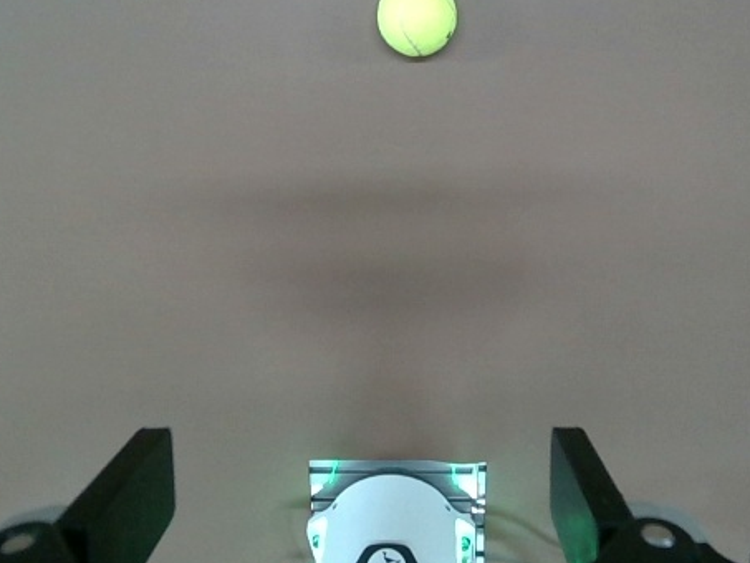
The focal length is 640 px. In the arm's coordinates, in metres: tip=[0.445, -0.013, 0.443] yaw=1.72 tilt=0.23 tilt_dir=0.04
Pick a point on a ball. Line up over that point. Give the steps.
Ball: pixel (416, 10)
Spot straight below the gripper: (404, 112)
Error right in the image ≈ 0.012 m
Error up in the image ≈ 0.091 m
Image right, in the arm's axes = (cos(yaw), sin(yaw)) = (cos(1.72), sin(1.72)) = (-0.149, 0.989)
Image up, in the arm's axes = (-sin(yaw), cos(yaw)) = (-0.989, -0.149)
Move = error right × image right + error up × image up = 0.012 × (-0.149, 0.989) + 0.091 × (-0.989, -0.149) = (-0.092, -0.002) m
Goal = tip + move = (0.445, -0.013) + (-0.092, -0.002) = (0.353, -0.015) m
Length of the move = √((-0.092)² + (-0.002)²) = 0.092 m
Lined up before the move (within 0.02 m)? 0.092 ≥ 0.02, so no
